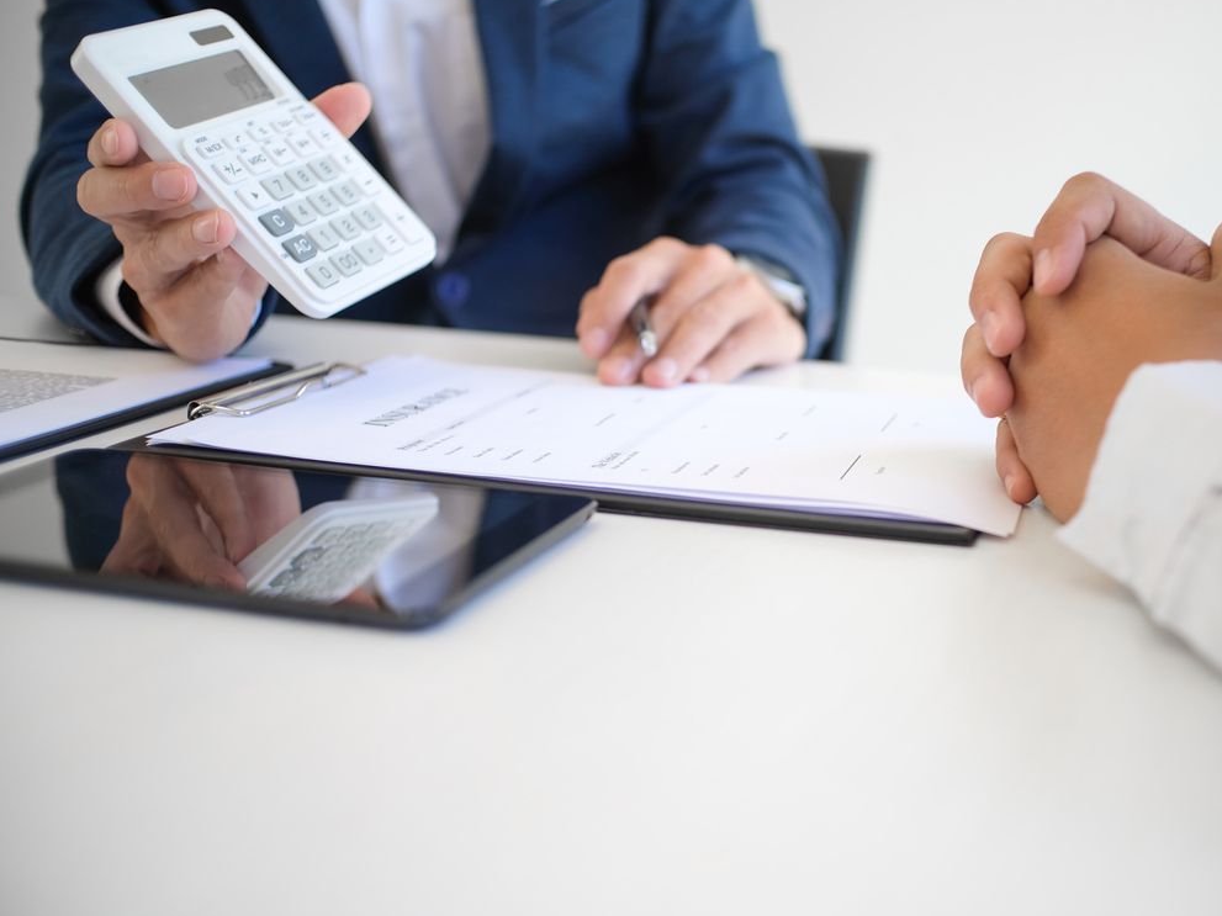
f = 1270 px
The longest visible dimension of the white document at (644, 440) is 11.6 inches.
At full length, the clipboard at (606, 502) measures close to 10.3 inches.
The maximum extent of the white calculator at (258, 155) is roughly 5.7 inches.
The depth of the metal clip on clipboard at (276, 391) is 19.9 inches.
